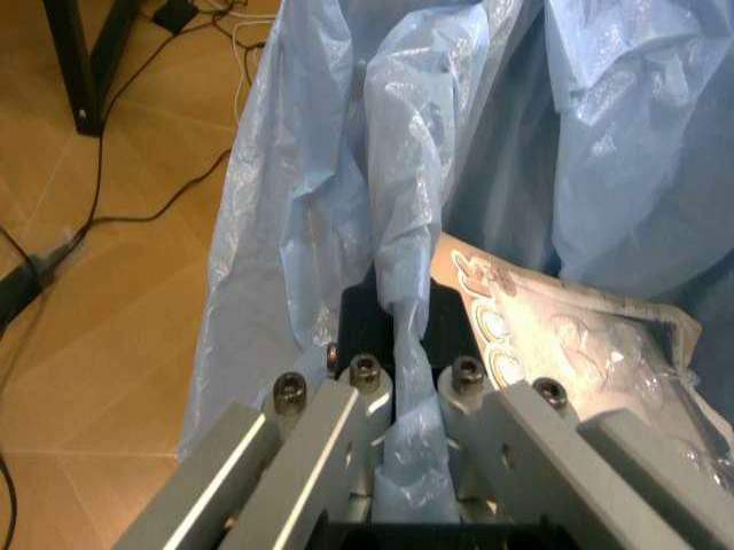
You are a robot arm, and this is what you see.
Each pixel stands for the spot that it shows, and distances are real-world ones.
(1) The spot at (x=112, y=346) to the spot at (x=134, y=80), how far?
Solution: Looks like 69.9 cm.
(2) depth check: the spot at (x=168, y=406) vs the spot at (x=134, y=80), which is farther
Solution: the spot at (x=134, y=80)
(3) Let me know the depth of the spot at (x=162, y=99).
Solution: About 116.0 cm.
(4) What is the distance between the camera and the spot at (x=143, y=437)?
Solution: It's 74.0 cm away.
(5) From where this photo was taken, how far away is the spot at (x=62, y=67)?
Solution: The spot at (x=62, y=67) sits about 88.6 cm away.
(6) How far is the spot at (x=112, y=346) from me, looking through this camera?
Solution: Around 79.7 cm.
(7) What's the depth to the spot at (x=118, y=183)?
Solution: Maybe 97.6 cm.
